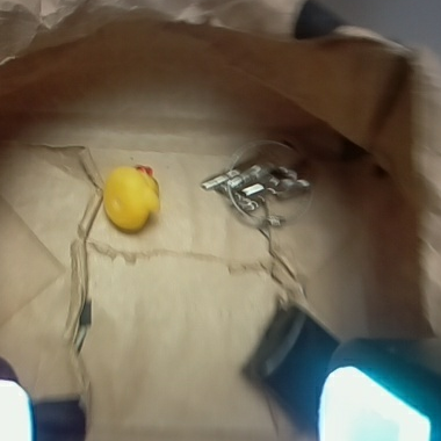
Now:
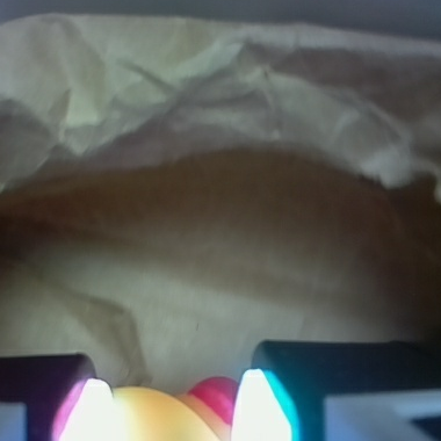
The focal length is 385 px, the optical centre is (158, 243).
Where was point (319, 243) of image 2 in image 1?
[191, 89]
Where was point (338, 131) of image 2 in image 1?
[162, 1]
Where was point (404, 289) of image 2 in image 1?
[246, 108]
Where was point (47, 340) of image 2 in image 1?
[41, 183]
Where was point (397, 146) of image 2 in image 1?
[193, 4]
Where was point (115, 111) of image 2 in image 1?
[62, 5]
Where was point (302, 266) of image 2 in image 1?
[185, 106]
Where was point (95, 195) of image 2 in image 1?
[52, 86]
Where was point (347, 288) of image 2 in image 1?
[214, 115]
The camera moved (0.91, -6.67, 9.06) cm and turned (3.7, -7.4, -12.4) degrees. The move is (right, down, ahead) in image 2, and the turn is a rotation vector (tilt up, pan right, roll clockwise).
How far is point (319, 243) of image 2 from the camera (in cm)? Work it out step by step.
Match in image 1: (191, 89)
Lens distortion: small
Corrected for the turn = (191, 89) rotated by (-3.7, 7.4, 12.4) degrees = (270, 130)
Disparity in y = 130 - 243 = -113 px
Pixels from centre = 130 - 243 = -113 px
Depth = (focal length × move down - pixels from centre × move ahead) / disparity = (385 × (-6.67) - (-113) × 9.06) / (-113) = (-2567.95 - (-1023.78)) / (-113) = -1544.17 / (-113) = 13.7 cm
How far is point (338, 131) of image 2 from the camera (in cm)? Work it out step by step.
Match in image 1: (162, 1)
Lens distortion: too large to triangulate
Depth ≈ 7.1 cm
